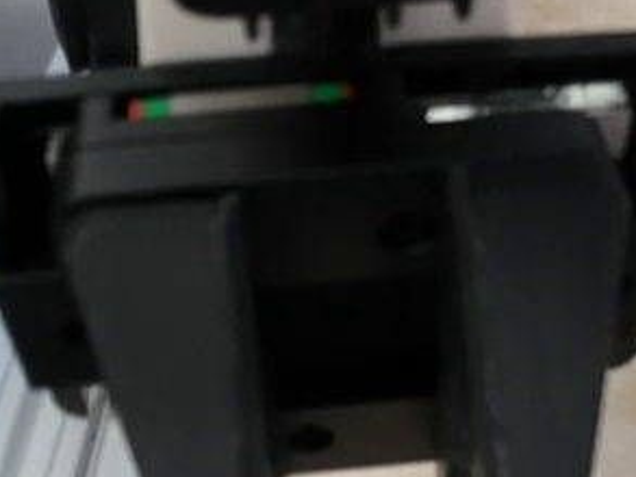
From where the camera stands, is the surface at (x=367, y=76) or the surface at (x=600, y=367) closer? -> The surface at (x=600, y=367).
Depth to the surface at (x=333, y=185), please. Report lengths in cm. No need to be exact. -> 13 cm.
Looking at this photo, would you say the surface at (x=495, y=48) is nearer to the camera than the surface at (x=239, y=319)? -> No.
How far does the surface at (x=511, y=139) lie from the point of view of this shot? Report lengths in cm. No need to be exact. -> 13 cm.
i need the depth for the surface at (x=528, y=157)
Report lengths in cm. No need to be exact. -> 13 cm.
